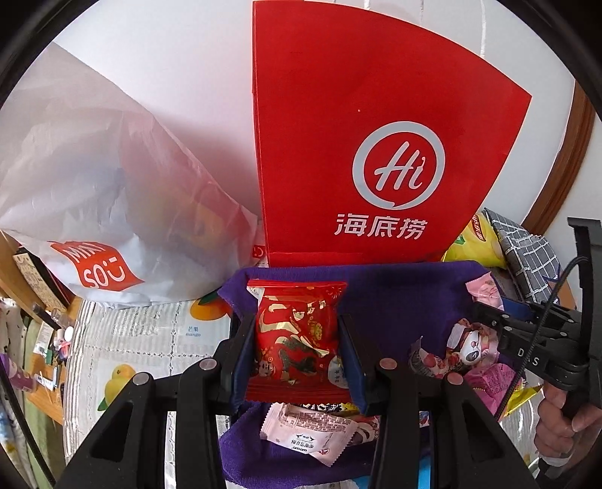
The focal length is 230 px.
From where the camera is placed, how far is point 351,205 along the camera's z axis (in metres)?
0.191

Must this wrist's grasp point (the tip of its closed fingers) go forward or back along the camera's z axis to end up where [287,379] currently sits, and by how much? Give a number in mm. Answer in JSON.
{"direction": "back", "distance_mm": 40}

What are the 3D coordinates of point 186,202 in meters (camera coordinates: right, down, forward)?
(-0.092, -0.049, 0.172)

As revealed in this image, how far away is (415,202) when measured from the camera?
7.34 inches

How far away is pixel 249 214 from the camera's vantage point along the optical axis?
28.5 cm

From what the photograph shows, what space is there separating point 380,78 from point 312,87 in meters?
0.045

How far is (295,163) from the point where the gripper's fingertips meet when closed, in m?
0.109

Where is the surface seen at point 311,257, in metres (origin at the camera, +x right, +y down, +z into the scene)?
(0.015, -0.004, 0.243)

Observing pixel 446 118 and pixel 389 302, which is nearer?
pixel 446 118

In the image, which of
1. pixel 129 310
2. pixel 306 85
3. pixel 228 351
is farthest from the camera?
pixel 129 310

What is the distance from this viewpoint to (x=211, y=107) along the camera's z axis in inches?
8.15

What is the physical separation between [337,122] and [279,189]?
0.069 metres

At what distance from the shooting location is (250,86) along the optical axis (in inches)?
7.68

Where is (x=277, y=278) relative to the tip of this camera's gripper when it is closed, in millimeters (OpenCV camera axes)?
(-20, -17, 110)

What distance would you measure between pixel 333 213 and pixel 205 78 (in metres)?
0.206

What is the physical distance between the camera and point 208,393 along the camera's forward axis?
0.062 meters

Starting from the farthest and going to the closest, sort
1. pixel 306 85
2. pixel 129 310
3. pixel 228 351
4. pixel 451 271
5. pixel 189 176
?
pixel 451 271 → pixel 129 310 → pixel 189 176 → pixel 306 85 → pixel 228 351

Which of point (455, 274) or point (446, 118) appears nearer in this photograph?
point (446, 118)

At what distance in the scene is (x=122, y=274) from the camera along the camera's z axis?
0.164 meters

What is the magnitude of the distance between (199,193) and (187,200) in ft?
0.063

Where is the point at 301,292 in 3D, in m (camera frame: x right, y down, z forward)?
(0.002, 0.015, 0.111)

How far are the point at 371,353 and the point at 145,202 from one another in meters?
0.163

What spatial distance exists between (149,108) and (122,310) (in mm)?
255

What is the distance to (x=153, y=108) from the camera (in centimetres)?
18.9

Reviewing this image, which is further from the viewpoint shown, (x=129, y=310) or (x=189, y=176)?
(x=129, y=310)

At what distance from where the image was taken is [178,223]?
0.546 feet

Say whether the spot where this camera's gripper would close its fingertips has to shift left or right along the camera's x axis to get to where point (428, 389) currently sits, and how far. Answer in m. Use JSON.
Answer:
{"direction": "right", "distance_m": 0.047}
